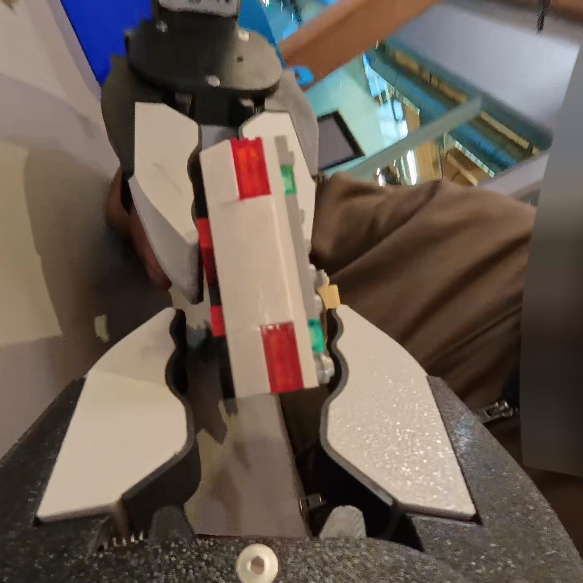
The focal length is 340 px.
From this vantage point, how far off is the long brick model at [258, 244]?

~3.4 inches

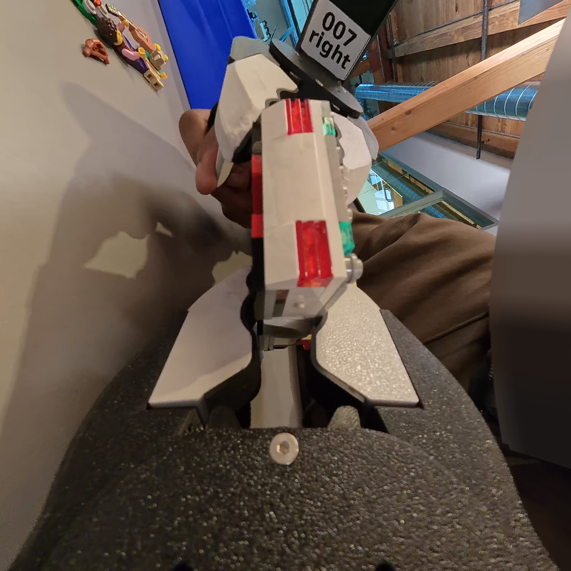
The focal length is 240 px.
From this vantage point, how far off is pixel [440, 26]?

~137.8 inches

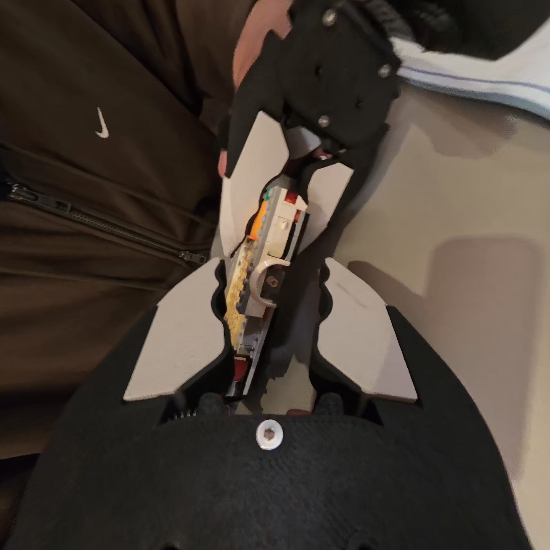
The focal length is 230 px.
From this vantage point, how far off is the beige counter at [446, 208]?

~5.9 inches

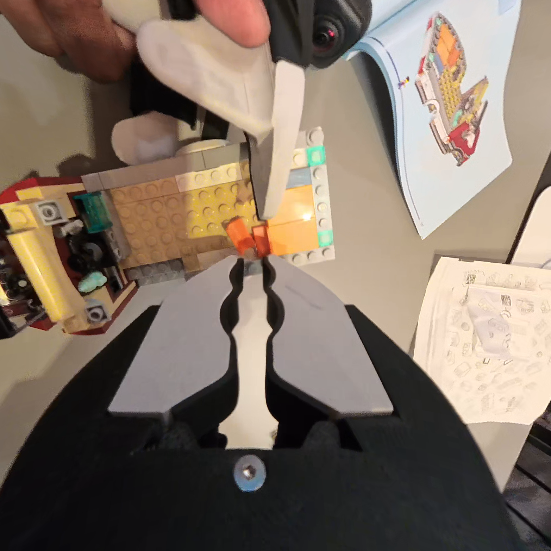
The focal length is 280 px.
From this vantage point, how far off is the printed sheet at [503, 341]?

~11.3 inches

